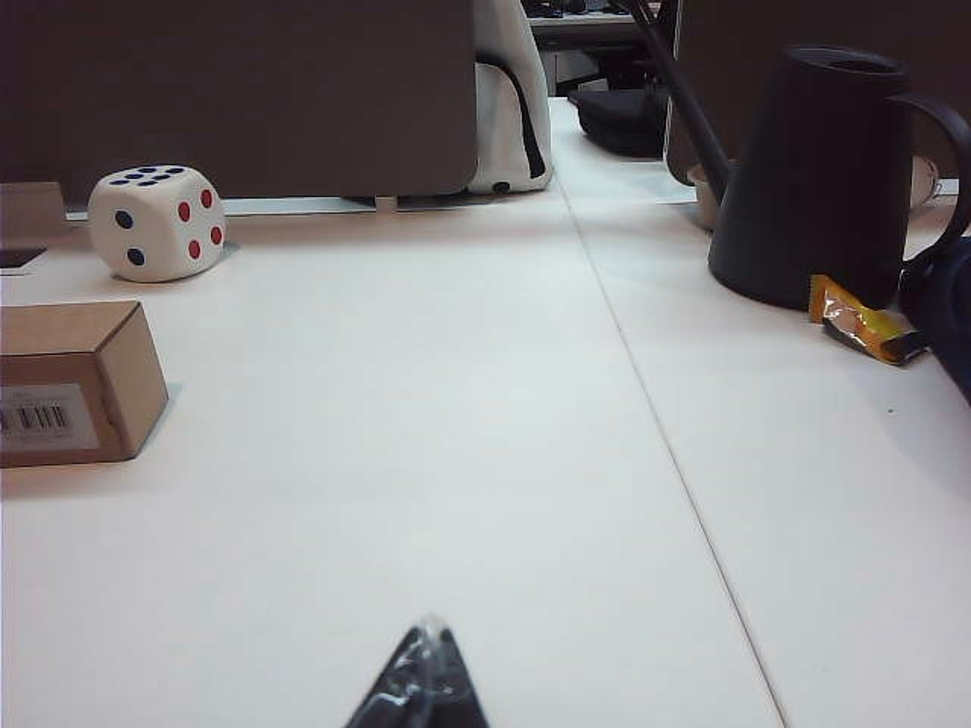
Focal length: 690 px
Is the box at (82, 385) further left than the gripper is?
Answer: Yep
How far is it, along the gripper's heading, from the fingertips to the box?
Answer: Around 0.228 m
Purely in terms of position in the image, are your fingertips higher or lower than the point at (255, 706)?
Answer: Higher
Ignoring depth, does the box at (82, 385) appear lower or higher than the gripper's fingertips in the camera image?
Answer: Higher
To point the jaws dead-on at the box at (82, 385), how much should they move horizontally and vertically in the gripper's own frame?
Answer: Left: 0.206 m and down: 0.113 m
